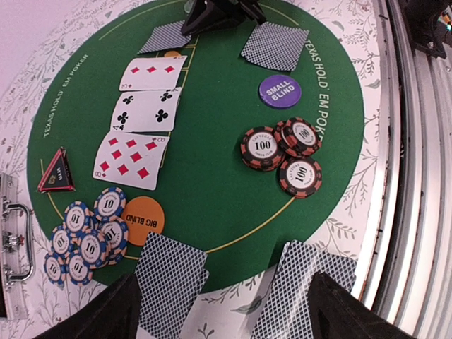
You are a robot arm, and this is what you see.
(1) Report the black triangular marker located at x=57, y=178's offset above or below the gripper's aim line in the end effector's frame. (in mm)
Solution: Down 34 mm.
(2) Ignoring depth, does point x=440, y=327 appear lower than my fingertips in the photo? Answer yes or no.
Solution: Yes.
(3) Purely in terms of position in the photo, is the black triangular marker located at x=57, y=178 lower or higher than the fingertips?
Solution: Higher.
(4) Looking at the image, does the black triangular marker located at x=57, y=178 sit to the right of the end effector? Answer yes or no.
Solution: No.
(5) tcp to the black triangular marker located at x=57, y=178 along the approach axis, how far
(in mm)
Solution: 155 mm.
